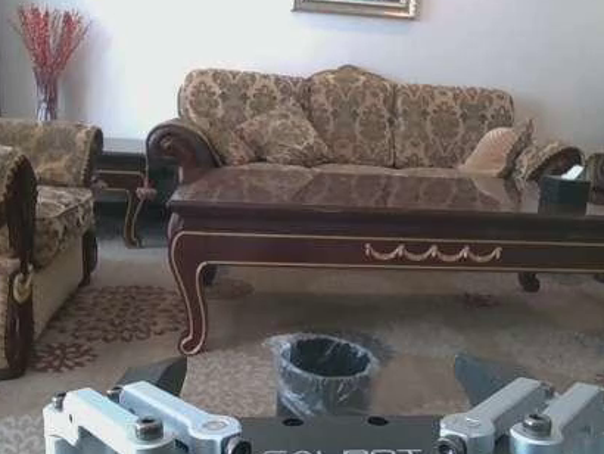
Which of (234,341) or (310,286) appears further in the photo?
(310,286)

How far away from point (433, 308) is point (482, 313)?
0.645ft

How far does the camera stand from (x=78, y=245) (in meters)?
2.26

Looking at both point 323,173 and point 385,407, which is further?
point 323,173

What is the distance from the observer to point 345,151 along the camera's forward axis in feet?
11.58

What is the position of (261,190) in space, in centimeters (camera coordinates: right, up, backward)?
(-13.8, 12.3, -199.8)

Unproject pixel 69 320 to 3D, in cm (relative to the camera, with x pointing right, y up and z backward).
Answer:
(-83.4, -33.8, -207.4)

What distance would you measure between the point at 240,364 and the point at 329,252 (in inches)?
17.66

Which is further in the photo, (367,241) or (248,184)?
(248,184)

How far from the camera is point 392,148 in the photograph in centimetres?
358.2

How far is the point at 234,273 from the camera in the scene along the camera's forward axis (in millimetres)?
2538

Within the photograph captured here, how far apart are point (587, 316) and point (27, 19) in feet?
10.67

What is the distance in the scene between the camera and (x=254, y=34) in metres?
3.66

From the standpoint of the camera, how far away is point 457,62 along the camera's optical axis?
3.85 m

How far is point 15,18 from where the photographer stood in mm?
3479

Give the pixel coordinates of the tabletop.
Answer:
(408, 195)

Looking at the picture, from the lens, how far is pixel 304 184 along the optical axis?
2.17 metres

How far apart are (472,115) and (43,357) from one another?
9.182ft
